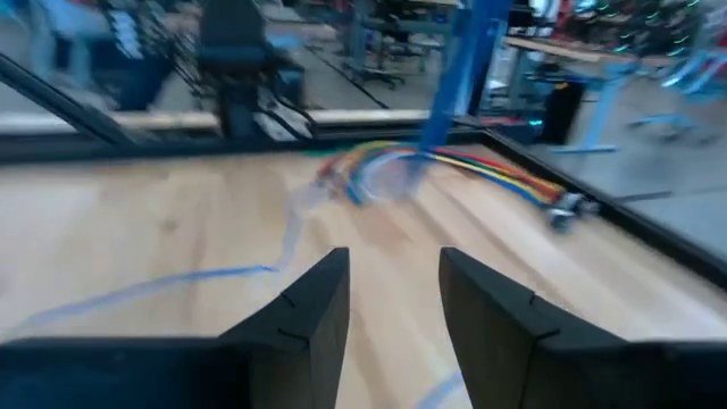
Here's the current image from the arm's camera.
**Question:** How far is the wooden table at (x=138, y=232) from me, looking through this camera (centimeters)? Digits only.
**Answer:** 31.6

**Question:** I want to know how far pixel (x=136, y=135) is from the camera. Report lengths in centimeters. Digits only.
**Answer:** 44.7

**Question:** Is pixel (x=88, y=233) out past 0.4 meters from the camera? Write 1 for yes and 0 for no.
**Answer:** 0

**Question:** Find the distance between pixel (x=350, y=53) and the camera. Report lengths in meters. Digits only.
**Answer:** 4.641

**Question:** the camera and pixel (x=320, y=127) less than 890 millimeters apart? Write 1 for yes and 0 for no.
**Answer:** 1

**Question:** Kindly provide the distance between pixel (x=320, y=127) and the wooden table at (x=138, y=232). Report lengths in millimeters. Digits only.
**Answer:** 295

